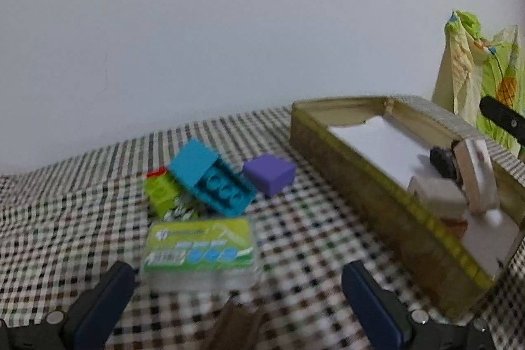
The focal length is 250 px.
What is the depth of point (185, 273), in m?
0.147
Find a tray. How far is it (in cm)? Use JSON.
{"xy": [443, 266], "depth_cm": 12.0}
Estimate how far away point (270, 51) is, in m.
0.341
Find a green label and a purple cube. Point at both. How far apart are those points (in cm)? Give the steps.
Green label: pixel (213, 244), depth ≈ 15.7 cm
Purple cube: pixel (270, 173), depth ≈ 22.7 cm
Gap across the image ≈ 6.8 cm
Depth gap = 22.7 - 15.7 = 7.0 cm
Distance = √(gap across the image² + depth gap²) = √(6.8² + 7.0²) = 9.8 cm
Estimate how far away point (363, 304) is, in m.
0.081
